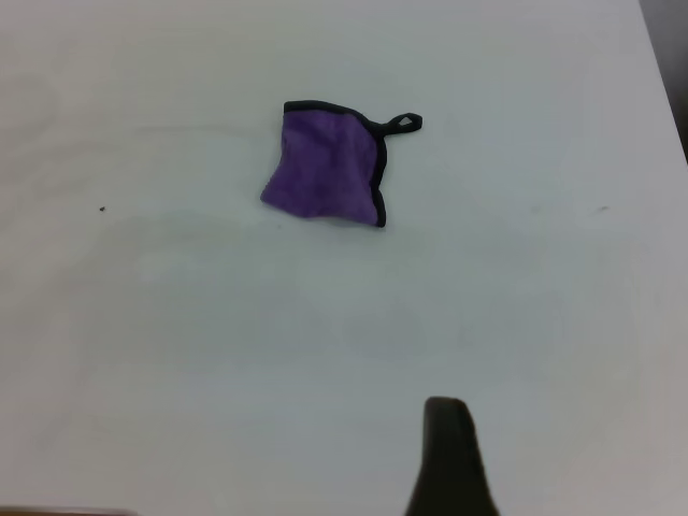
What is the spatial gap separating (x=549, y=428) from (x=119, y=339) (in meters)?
0.325

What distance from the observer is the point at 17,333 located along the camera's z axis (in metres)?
0.503

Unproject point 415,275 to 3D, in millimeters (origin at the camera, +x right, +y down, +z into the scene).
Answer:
(63, 10, 531)

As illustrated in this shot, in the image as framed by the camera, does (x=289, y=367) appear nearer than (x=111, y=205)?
Yes

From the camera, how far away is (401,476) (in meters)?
0.453

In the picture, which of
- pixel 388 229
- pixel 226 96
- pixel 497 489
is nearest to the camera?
pixel 497 489

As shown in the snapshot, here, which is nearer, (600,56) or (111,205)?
(111,205)

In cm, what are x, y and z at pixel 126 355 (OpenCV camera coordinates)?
(-16.0, 6.9, 49.6)

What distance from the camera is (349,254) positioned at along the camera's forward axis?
540 millimetres

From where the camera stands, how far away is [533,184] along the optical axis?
576 mm

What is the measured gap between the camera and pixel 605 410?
47.8 centimetres

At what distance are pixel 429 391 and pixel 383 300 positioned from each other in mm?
81

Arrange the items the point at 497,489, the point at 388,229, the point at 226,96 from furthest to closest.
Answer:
the point at 226,96 > the point at 388,229 > the point at 497,489

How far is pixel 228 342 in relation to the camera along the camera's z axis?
1.644 feet

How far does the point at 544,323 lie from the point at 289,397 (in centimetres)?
20.5

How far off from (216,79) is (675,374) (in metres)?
0.474

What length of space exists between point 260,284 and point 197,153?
0.485 ft

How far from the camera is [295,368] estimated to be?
491 mm

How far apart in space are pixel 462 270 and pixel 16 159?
1.318 feet

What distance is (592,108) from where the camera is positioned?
0.621 metres

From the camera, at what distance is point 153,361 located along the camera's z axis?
0.493m

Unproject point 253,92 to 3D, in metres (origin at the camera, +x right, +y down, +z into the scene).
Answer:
(-0.081, -0.163, 0.626)

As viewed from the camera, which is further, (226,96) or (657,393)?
(226,96)
